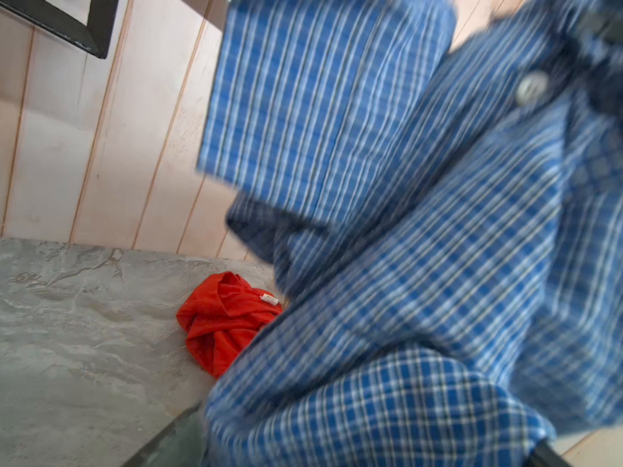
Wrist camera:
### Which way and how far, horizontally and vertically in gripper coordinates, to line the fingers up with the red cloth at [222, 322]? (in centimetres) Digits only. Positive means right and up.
-15.5, -15.0

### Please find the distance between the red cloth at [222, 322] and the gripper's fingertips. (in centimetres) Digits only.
32.3

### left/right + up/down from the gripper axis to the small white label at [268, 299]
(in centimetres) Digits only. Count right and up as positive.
-11.0, -16.1

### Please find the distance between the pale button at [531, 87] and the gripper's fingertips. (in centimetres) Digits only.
14.6

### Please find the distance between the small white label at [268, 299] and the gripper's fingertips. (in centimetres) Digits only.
36.1

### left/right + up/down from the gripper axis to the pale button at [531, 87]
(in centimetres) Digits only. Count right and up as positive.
8.2, 9.5

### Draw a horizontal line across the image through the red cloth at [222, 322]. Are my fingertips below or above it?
below

